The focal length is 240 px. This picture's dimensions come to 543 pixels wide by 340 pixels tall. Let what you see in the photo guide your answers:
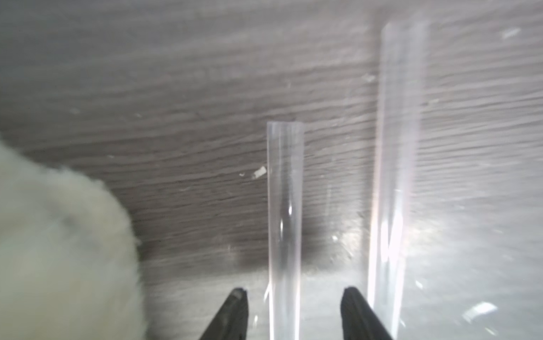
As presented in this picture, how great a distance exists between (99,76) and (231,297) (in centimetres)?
10.0

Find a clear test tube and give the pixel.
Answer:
[284, 202]

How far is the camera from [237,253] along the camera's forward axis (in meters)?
0.117

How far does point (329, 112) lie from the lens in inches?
4.05

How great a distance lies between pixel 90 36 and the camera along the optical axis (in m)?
0.102

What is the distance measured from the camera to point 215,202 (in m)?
0.113

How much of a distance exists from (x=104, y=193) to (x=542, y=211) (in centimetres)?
20.8

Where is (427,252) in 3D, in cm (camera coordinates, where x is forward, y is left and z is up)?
(11.3, -7.8, -3.8)

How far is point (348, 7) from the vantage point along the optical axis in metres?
0.095

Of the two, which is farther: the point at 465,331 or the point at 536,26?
the point at 465,331

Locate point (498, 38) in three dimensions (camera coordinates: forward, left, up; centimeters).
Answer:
(9.4, -9.7, 5.3)

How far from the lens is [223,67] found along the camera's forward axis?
102mm

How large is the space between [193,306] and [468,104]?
159 mm

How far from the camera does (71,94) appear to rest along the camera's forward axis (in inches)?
4.21

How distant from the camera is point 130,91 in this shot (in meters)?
0.106

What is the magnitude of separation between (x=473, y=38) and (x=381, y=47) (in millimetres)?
40
